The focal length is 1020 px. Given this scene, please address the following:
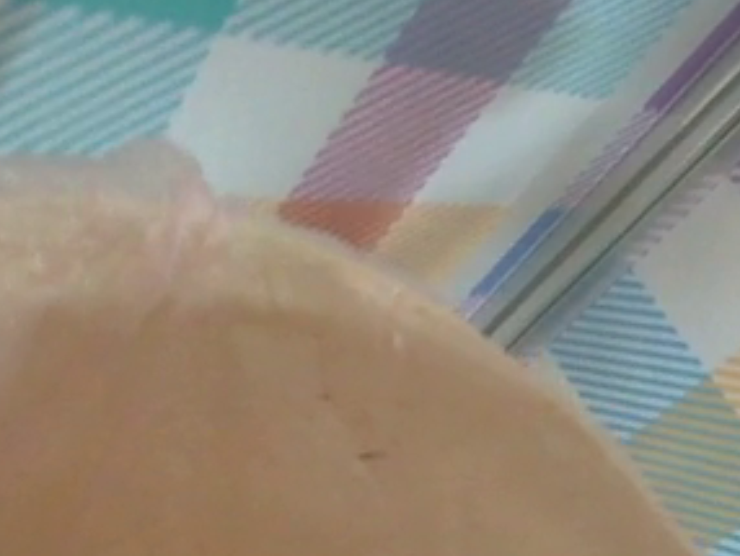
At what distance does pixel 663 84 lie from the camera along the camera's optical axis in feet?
1.97

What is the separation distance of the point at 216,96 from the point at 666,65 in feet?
0.93

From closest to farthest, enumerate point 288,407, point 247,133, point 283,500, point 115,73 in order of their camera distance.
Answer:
point 288,407 < point 283,500 < point 115,73 < point 247,133

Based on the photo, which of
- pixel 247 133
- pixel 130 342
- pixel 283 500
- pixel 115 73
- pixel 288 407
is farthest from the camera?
pixel 247 133

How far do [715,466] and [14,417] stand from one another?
0.50 m

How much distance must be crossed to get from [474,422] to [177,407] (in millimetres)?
82

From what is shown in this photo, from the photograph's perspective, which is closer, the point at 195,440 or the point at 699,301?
the point at 195,440

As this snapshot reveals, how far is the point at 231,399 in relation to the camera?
0.926 ft

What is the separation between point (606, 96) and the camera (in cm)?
58.0

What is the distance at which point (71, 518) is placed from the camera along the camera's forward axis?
304 millimetres

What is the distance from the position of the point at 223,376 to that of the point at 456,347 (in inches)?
2.50

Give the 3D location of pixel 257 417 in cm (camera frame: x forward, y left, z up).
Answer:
(28.8, 3.2, -4.0)

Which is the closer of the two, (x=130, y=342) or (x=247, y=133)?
(x=130, y=342)

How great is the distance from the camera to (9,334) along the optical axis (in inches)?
8.91

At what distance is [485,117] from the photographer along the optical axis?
0.54 meters

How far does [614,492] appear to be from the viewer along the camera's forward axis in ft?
0.86

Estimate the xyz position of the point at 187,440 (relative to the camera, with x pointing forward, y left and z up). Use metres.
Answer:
(0.291, 0.053, -0.047)

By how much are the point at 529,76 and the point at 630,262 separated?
201mm

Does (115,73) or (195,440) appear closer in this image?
(195,440)

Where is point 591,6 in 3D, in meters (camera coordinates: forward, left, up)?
(0.503, -0.107, 0.131)

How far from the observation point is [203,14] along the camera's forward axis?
387 millimetres

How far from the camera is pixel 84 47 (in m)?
0.37

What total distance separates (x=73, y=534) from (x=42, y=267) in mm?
127
